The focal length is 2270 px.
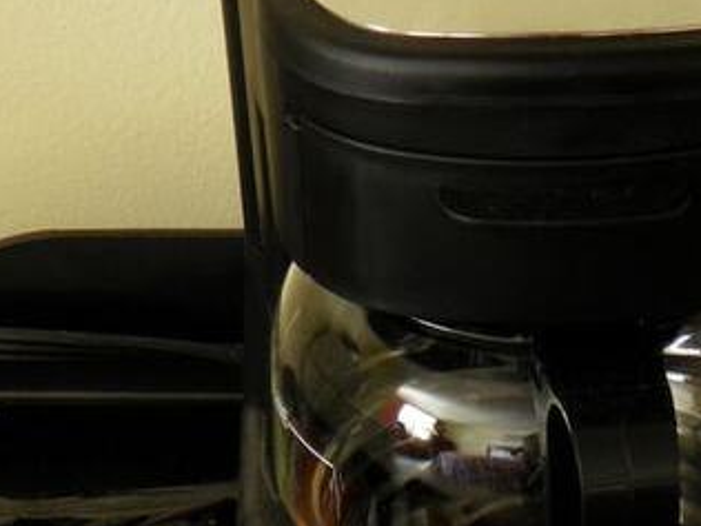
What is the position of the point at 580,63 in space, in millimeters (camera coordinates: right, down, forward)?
(54, -47, 532)

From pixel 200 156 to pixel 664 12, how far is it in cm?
42

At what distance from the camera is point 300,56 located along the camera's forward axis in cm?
55

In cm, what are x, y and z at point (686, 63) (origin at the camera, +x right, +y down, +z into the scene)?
(8, -5, 53)

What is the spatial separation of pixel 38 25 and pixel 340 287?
367mm

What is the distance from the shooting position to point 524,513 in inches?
27.6

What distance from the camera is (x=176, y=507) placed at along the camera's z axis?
0.82m

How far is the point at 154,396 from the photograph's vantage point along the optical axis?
90cm

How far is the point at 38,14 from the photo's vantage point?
0.91 m

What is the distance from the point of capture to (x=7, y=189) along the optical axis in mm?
954

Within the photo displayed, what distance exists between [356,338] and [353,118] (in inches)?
7.2

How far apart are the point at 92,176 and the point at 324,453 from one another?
0.86 ft

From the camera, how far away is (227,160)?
0.94 meters

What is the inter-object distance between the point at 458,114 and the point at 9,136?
1.43 ft

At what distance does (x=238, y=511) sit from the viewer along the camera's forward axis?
786 millimetres

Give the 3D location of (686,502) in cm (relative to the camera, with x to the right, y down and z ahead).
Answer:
(11, 8, 71)

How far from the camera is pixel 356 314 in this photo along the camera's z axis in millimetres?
720
